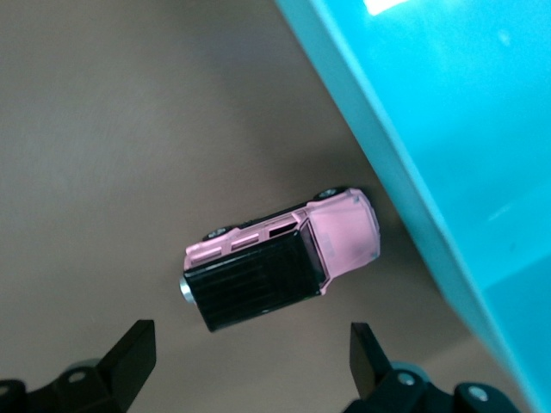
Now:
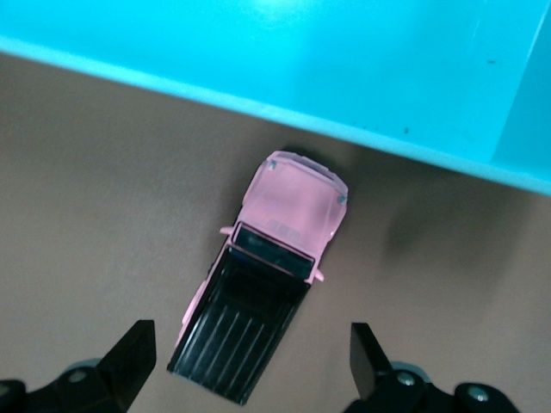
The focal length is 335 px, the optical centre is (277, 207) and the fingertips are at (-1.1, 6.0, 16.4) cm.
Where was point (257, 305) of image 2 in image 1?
[281, 281]
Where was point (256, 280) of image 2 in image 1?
[293, 264]
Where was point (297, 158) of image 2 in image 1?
[370, 208]
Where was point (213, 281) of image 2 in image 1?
[265, 243]
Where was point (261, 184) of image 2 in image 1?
[338, 206]
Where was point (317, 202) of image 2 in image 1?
[359, 245]
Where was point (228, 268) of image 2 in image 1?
[285, 244]
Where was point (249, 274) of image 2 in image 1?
[295, 258]
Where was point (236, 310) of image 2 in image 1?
[264, 273]
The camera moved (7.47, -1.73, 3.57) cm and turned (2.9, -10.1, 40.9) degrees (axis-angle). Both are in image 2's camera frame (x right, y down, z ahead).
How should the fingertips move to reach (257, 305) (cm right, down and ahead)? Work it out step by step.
Same point in image 1: (281, 281)
Lens distortion: small
Corrected for the turn = (281, 281) rotated by (-2.9, 10.1, -40.9) degrees = (392, 258)
Parallax in x = 392 - 257 = 135 px
Pixels from centre = 392 - 277 = 115 px
Depth = (focal length · move right - pixels from centre · move ahead) / parallax = (335 · 7.47 - 115 · 3.57) / 135 = (2502.45 - 410.55) / 135 = 2091.9 / 135 = 15.5 cm
Right of the camera = (x - centre x) · depth / focal length = (257 - 277) · 15.5 / 335 = -0.9 cm
Down from the camera = (y - centre y) · depth / focal length = (305 - 207) · 15.5 / 335 = 4.5 cm
Offset = (right, down, depth) - fingertips = (-0.9, 4.5, 15.5) - (-1.1, 6.0, 16.4) = (0.2, -1.5, -0.9) cm
Between the fingers? maybe
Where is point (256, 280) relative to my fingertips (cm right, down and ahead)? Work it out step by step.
Same point in image 1: (293, 264)
Lens distortion: small
Corrected for the turn = (293, 264) rotated by (-2.9, 10.1, -40.9) degrees = (390, 236)
Parallax in x = 390 - 256 = 134 px
Pixels from centre = 390 - 277 = 113 px
Depth = (focal length · move right - pixels from centre · move ahead) / parallax = (335 · 7.47 - 113 · 3.57) / 134 = (2502.45 - 403.41) / 134 = 2099.04 / 134 = 15.7 cm
Right of the camera = (x - centre x) · depth / focal length = (256 - 277) · 15.7 / 335 = -1.0 cm
Down from the camera = (y - centre y) · depth / focal length = (280 - 207) · 15.7 / 335 = 3.4 cm
Offset = (right, down, depth) - fingertips = (-1.0, 3.4, 15.7) - (-1.1, 6.0, 16.4) = (0.1, -2.6, -0.7) cm
Between the fingers? no
